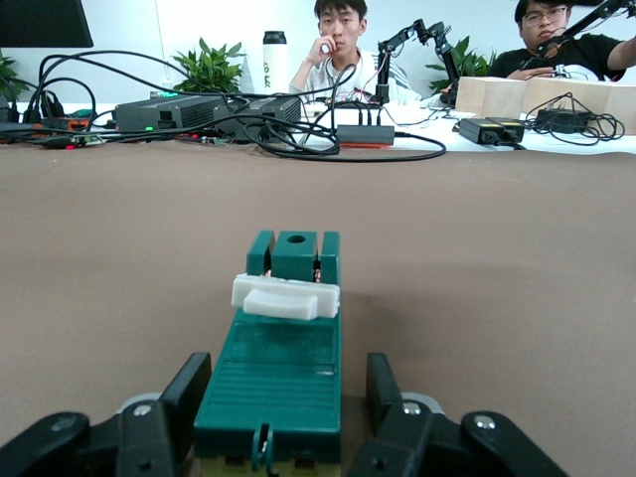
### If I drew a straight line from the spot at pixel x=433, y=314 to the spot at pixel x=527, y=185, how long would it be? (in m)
Around 0.295 metres, point to point.

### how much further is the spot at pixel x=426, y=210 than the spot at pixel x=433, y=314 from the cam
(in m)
My estimate is 0.147 metres.

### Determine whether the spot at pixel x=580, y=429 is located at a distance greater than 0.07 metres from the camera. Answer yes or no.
yes

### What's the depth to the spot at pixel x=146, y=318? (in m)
Estimated at 0.204 metres.

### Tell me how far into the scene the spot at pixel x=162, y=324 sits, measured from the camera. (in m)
I'd say 0.199 metres.

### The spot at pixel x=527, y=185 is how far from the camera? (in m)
Somewhere near 0.426 metres.

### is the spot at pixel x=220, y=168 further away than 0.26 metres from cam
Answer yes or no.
yes

